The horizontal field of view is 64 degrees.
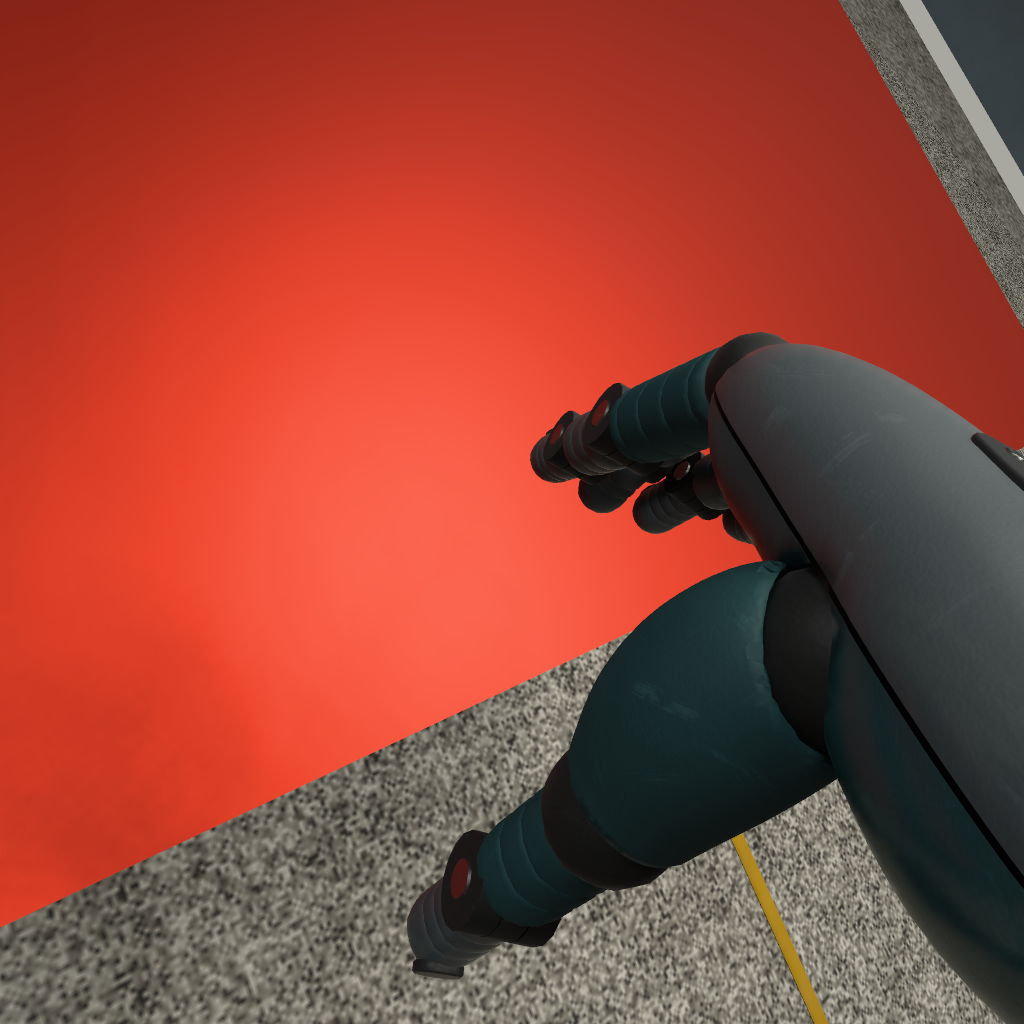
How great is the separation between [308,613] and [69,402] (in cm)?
12.0

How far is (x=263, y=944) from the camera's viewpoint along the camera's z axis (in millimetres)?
1168

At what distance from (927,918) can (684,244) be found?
1.778 ft

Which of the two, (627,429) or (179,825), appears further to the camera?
(179,825)

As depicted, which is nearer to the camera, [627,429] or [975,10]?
[627,429]

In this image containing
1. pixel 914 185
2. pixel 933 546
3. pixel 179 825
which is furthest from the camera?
pixel 914 185

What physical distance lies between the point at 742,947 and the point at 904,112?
3.581m

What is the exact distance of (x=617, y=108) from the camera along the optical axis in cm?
58.2

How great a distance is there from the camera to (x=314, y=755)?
1.018ft

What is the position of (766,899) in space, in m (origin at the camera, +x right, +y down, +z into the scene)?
(0.516, 0.785, 1.659)

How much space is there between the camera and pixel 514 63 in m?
0.537

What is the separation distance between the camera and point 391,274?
41.6 centimetres

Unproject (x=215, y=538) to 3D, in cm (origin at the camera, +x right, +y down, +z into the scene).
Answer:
(-11.6, 1.0, 32.0)

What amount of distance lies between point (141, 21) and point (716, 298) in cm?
37.0

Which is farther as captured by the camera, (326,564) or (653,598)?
(653,598)

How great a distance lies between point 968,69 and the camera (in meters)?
4.278

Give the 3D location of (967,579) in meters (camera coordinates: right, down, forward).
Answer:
(0.045, 0.007, 0.081)

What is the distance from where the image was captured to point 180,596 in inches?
12.03

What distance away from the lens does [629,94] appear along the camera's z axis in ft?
1.959

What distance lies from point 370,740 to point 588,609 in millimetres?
131

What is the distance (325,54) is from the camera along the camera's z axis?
449mm

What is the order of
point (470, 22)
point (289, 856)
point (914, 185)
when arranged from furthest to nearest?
point (289, 856) > point (914, 185) > point (470, 22)

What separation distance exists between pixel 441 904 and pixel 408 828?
50.31 inches
